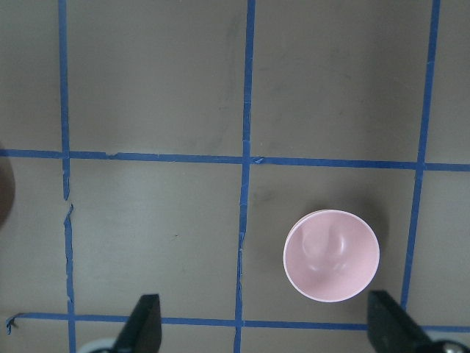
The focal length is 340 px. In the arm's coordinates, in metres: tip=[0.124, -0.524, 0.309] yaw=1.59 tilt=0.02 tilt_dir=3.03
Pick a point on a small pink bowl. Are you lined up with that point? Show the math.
Small pink bowl: at (332, 251)
Where the gripper would land: (246, 201)
Error right in the image: about 0.119 m
Error up in the image: about -0.072 m
Image right, in the arm's axes = (cos(yaw), sin(yaw)) = (cos(1.59), sin(1.59)) = (-0.019, 1.000)
Image up, in the arm's axes = (-sin(yaw), cos(yaw)) = (-1.000, -0.019)
Move = error right * image right + error up * image up = 0.119 * (-0.019, 1.000) + (-0.072) * (-1.000, -0.019) = (0.070, 0.120) m
Target = tip + move = (0.124, -0.524) + (0.070, 0.120) = (0.194, -0.404) m
Length of the move = sqrt(0.070^2 + 0.120^2) = 0.139 m
Lined up (within 0.02 m)? 0.139 >= 0.02, so no
